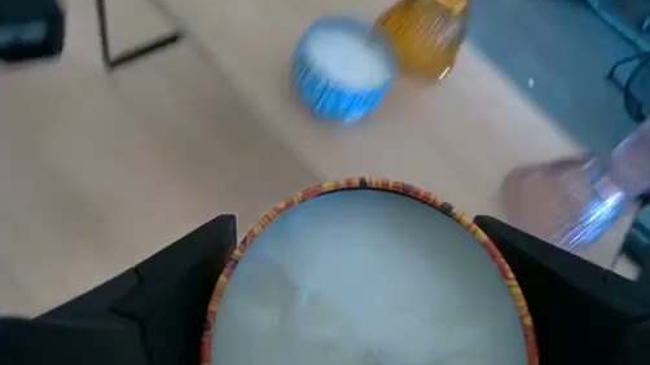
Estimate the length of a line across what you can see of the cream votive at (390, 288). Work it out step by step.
Physical size ≈ 5.5 cm
Edge pixels: (215, 288), (518, 288)
Apparent size = 518 - 215 = 303 px
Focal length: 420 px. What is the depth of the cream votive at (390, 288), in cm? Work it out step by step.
Distance = focal length × physical size / apparent size = 420 × 5.5 / 303 = 7.6 cm
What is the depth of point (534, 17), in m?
2.37
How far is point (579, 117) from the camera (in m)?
2.05
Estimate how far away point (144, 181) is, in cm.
36.0
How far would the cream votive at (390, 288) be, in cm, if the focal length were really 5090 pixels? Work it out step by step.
Distance = focal length × physical size / apparent size = 5090 × 5.5 / 303 = 92.4 cm
